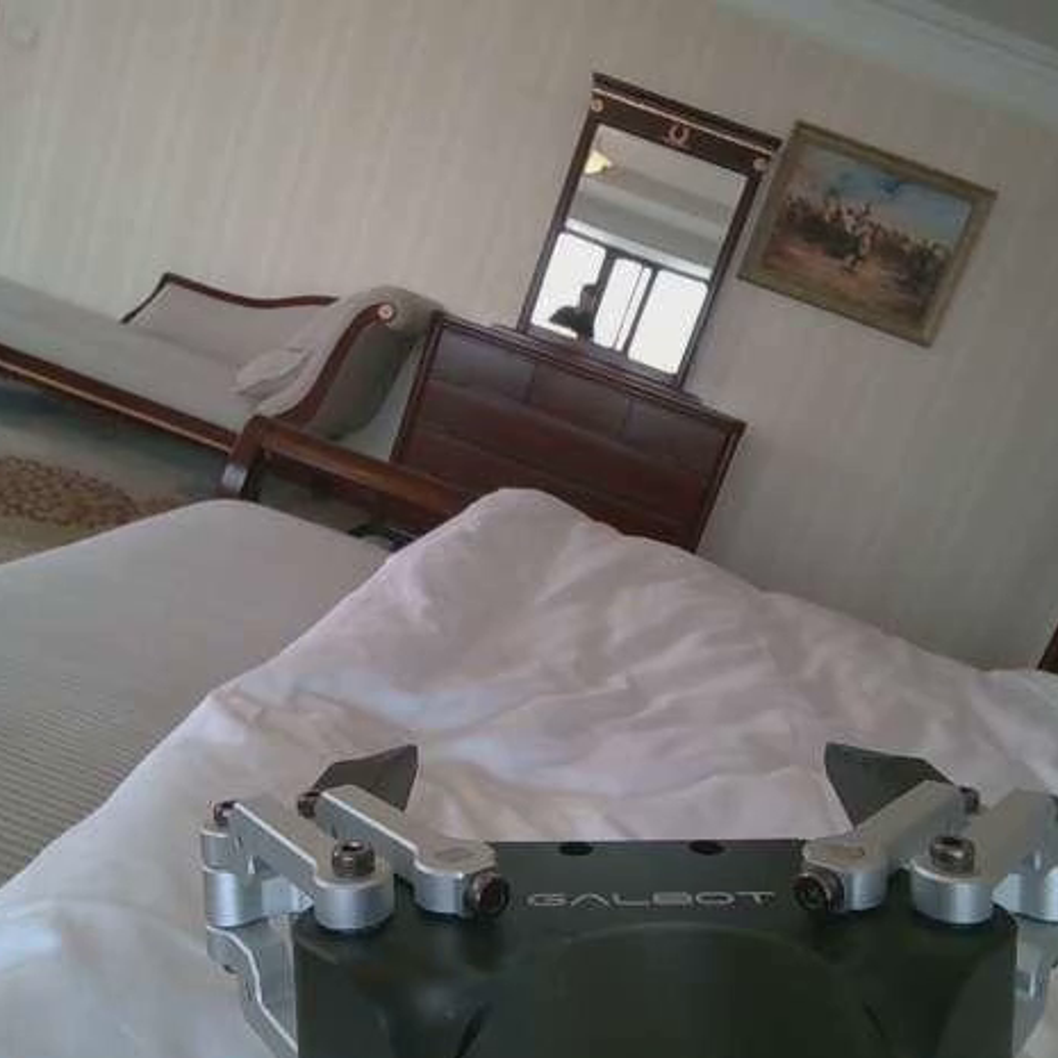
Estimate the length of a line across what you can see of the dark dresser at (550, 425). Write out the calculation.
Real size ≈ 114.0 cm
Opposite edges: (412, 389), (725, 472)
Size in the image = sqrt((725 - 412)^2 + (472 - 389)^2) = 324 px
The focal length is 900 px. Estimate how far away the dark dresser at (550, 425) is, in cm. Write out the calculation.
Distance = focal length * real size / size in the image = 900 * 114.0 / 324 = 316.7 cm
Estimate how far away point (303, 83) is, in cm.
343.6
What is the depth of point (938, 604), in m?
3.69
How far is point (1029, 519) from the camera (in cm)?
360.4
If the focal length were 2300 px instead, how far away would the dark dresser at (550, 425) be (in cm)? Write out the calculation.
Distance = focal length * real size / size in the image = 2300 * 114.0 / 324 = 809.3 cm
